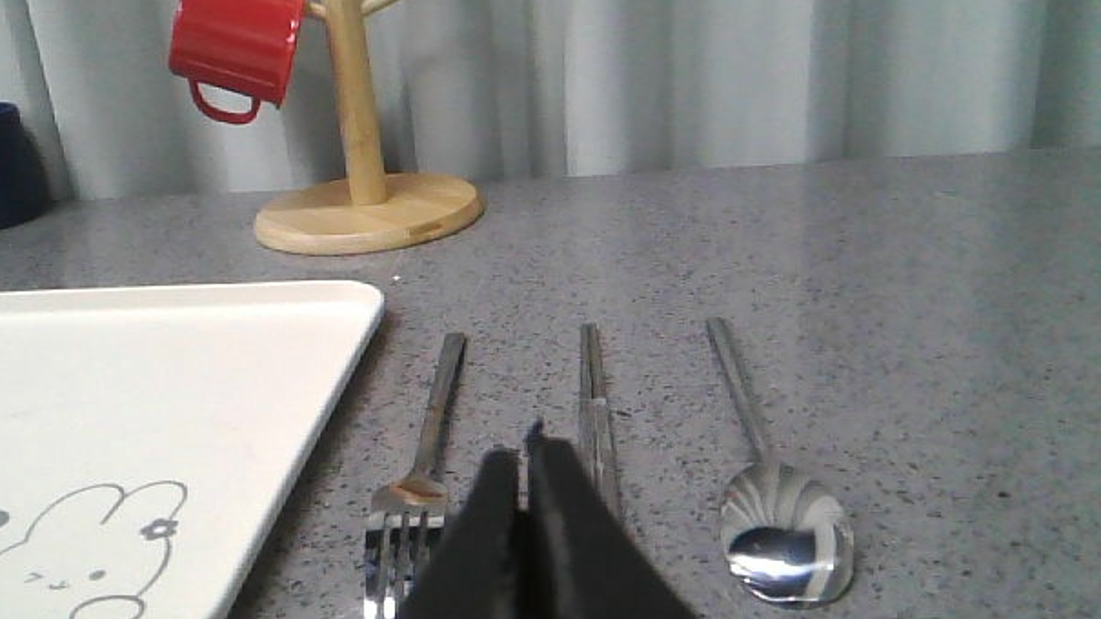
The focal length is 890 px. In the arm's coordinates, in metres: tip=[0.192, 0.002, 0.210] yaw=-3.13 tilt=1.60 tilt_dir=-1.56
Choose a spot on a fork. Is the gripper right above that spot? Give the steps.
Fork: pixel (406, 510)
Where the gripper would land: below the picture
Gap right in the picture ~ -0.043 m
Gap up in the picture ~ 0.126 m
Picture right, in the arm's axes = (cos(yaw), sin(yaw)) = (cos(-3.13), sin(-3.13)) = (-1.000, -0.012)
Picture up, in the arm's axes = (-sin(yaw), cos(yaw)) = (0.012, -1.000)
Move = gap right * picture right + gap up * picture up = -0.043 * (-1.000, -0.012) + 0.126 * (0.012, -1.000) = (0.045, -0.125) m
Target = tip + move = (0.192, 0.002) + (0.045, -0.125) = (0.237, -0.123) m
Distance to move = sqrt(0.045**2 + (-0.125)**2) = 0.133 m
Lined up (within 0.02 m)? 0.133 >= 0.02, so no
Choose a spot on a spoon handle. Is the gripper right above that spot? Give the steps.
Spoon handle: pixel (723, 341)
Where the gripper would land: below the picture
Gap right in the picture ~ 0.078 m
Gap up in the picture ~ 0.261 m
Picture right, in the arm's axes = (cos(yaw), sin(yaw)) = (cos(-3.13), sin(-3.13)) = (-1.000, -0.012)
Picture up, in the arm's axes = (-sin(yaw), cos(yaw)) = (0.012, -1.000)
Move = gap right * picture right + gap up * picture up = 0.078 * (-1.000, -0.012) + 0.261 * (0.012, -1.000) = (-0.075, -0.262) m
Target = tip + move = (0.192, 0.002) + (-0.075, -0.262) = (0.117, -0.260) m
Distance to move = sqrt((-0.075)**2 + (-0.262)**2) = 0.273 m
Lined up (within 0.02 m)? 0.273 >= 0.02, so no
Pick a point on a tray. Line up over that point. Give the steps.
Tray: pixel (128, 432)
Where the gripper would land: below the picture
Gap right in the picture ~ -0.164 m
Gap up in the picture ~ 0.210 m
Picture right, in the arm's axes = (cos(yaw), sin(yaw)) = (cos(-3.13), sin(-3.13)) = (-1.000, -0.012)
Picture up, in the arm's axes = (-sin(yaw), cos(yaw)) = (0.012, -1.000)
Move = gap right * picture right + gap up * picture up = -0.164 * (-1.000, -0.012) + 0.210 * (0.012, -1.000) = (0.167, -0.208) m
Target = tip + move = (0.192, 0.002) + (0.167, -0.208) = (0.359, -0.206) m
Distance to move = sqrt(0.167**2 + (-0.208)**2) = 0.267 m
Lined up before moving (within 0.02 m)? 0.267 >= 0.02, so no
